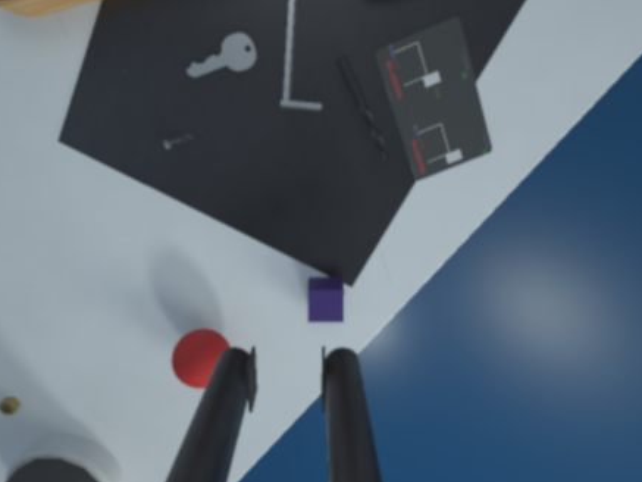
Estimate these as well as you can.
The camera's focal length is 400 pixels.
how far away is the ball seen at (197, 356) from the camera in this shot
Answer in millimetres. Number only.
269
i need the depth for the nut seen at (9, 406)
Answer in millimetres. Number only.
324
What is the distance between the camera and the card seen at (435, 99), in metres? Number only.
0.259
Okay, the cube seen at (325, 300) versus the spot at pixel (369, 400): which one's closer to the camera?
cube seen at (325, 300)
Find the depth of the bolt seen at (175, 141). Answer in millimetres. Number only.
262
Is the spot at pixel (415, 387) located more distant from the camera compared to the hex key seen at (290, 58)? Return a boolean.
True
